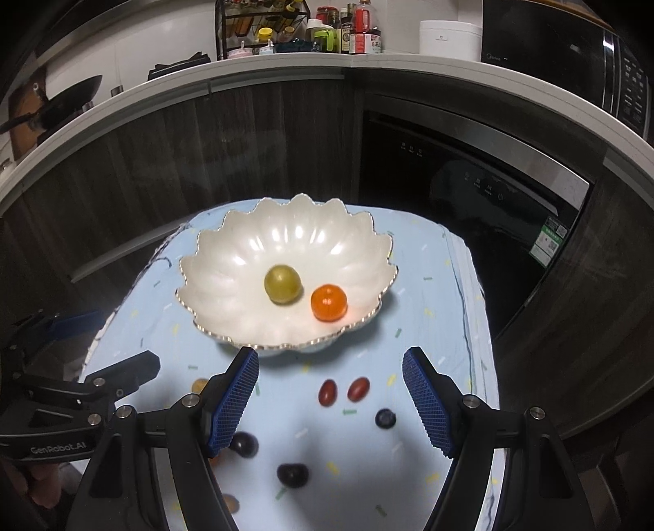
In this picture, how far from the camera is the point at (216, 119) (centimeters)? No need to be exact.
Maybe 46cm.
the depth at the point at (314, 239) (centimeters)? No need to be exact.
40cm.
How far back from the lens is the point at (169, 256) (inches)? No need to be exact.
16in or so.
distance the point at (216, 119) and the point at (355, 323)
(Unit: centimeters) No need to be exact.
About 56cm.
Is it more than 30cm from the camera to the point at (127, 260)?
yes
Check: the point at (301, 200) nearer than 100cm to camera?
yes
